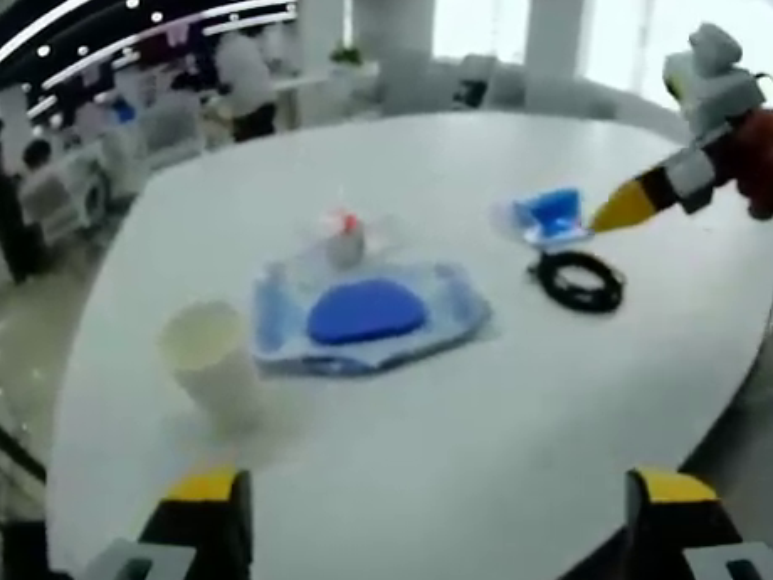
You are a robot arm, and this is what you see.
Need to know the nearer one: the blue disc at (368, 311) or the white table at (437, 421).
white table

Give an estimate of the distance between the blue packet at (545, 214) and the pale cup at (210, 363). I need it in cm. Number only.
44.6

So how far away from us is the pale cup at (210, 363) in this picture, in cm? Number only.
18.2

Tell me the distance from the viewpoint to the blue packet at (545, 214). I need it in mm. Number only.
468

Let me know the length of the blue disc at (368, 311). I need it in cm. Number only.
10.8

